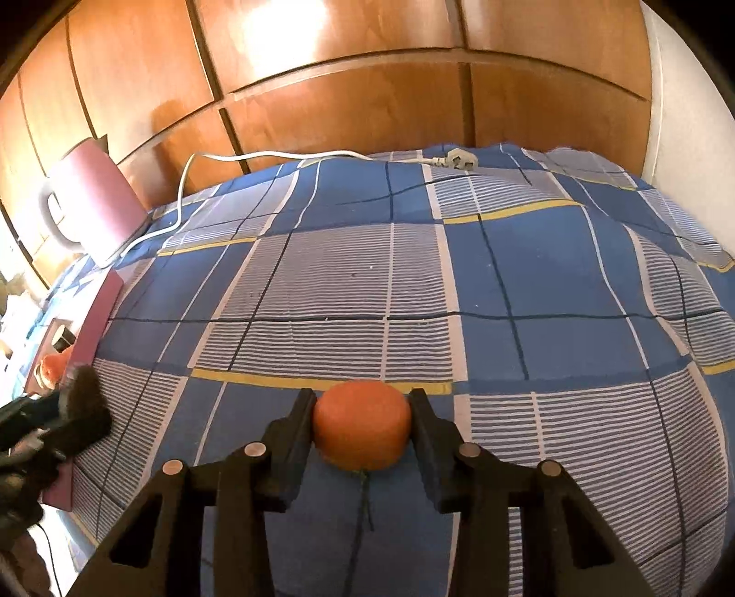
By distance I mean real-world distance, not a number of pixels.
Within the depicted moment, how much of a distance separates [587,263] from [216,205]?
18.05 inches

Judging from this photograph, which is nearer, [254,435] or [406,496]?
[406,496]

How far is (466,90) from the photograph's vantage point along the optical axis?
0.289 metres

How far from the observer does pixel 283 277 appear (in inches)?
8.41

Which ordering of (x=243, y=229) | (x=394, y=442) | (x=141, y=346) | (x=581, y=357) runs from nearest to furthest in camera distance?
(x=394, y=442) → (x=581, y=357) → (x=141, y=346) → (x=243, y=229)

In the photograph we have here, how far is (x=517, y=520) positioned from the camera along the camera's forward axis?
0.269 feet

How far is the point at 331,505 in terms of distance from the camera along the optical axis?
0.102 meters

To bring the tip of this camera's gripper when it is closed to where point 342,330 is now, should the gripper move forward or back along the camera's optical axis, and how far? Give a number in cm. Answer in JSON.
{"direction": "forward", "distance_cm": 3.9}

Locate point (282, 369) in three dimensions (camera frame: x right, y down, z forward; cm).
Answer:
(-4.5, 2.8, 15.6)

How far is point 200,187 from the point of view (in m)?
0.454

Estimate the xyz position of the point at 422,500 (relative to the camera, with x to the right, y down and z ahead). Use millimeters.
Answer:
(25, 74, 98)

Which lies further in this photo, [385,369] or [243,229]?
[243,229]

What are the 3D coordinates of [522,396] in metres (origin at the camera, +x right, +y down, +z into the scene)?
(0.079, 0.037, 0.119)

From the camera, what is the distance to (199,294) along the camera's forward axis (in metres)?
0.224

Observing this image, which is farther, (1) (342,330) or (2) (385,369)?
(1) (342,330)

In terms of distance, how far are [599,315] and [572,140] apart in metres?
0.386

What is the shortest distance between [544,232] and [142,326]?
36.3 centimetres

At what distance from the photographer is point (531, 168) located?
11.04 inches

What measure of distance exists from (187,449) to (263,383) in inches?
2.47

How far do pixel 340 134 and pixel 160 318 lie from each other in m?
0.363

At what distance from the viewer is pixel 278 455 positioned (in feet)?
0.245

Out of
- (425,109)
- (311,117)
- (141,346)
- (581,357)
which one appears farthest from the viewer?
(311,117)

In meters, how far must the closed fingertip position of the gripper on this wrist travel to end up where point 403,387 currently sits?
0.021

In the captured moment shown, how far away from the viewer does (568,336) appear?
5.30 inches

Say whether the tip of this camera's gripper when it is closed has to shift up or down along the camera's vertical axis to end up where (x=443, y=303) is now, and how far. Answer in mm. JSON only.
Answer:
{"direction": "up", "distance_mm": 47}

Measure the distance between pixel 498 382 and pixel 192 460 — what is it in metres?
0.168

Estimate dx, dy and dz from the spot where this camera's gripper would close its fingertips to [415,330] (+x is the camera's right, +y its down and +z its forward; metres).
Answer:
(0.030, -0.031, 0.029)
